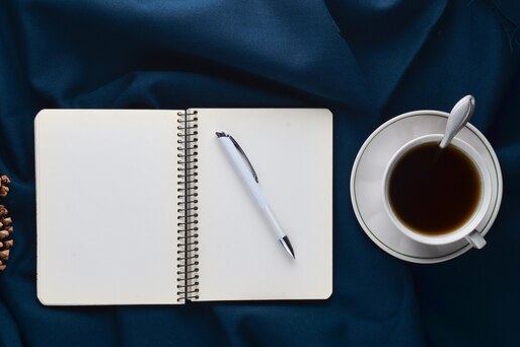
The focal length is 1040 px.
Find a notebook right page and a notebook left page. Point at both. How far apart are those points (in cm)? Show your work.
Notebook right page: at (287, 196), depth ≈ 101.2 cm
Notebook left page: at (105, 207), depth ≈ 101.5 cm
Difference in the image plane ≈ 17.6 cm
Depth difference = 101.5 − 101.2 = 0.3 cm
Distance = √(difference in the image plane² + depth difference²) = √(17.6² + 0.3²) = 17.6 cm
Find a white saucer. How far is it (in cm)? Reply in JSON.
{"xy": [373, 184], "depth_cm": 98.9}
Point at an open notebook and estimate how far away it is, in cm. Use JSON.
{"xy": [173, 222], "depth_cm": 101.5}
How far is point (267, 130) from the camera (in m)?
1.010
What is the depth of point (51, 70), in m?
1.014
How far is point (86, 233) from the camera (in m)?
1.017
